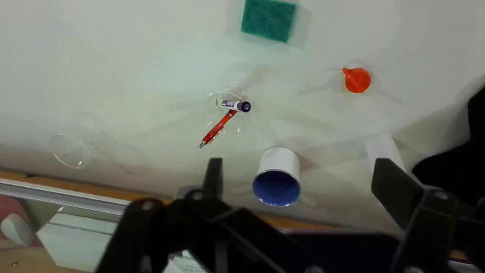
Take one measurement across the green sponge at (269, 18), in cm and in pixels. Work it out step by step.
Physical size ≈ 8.3 cm
Opposite edges: (243, 13), (292, 23)
Apparent size = √((292 − 243)² + (23 − 13)²) = 50 px
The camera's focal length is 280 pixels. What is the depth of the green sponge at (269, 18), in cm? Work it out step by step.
Distance = focal length × physical size / apparent size = 280 × 8.3 / 50 = 46.5 cm
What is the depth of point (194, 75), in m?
0.548
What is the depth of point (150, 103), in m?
0.598
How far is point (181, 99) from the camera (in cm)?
58.0
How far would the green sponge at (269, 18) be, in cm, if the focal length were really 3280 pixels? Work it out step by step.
Distance = focal length × physical size / apparent size = 3280 × 8.3 / 50 = 544.5 cm
